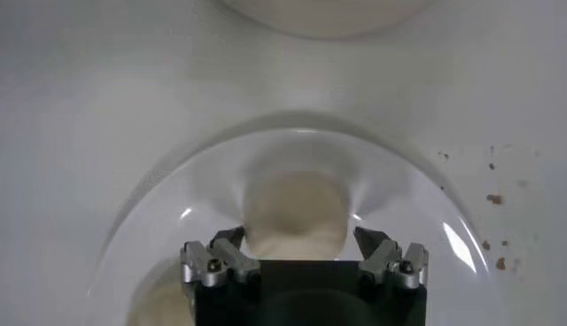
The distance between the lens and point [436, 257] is 0.242 meters.
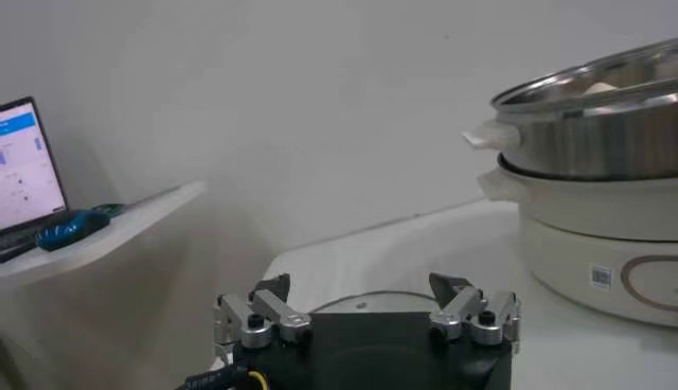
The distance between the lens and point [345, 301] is 0.509 meters.
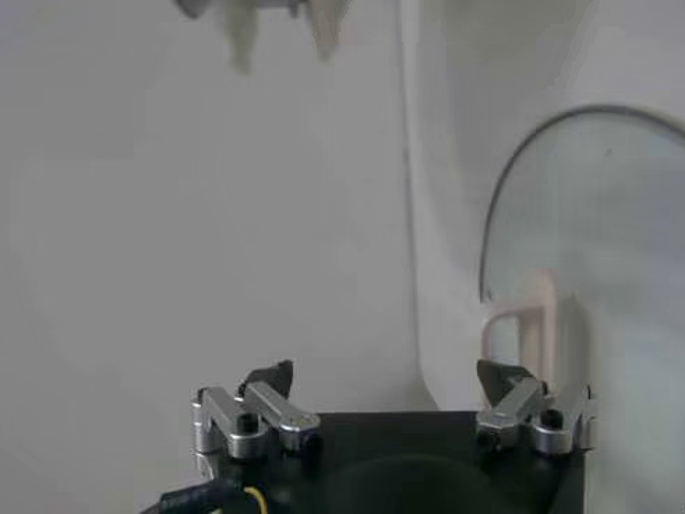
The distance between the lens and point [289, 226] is 0.623 meters.
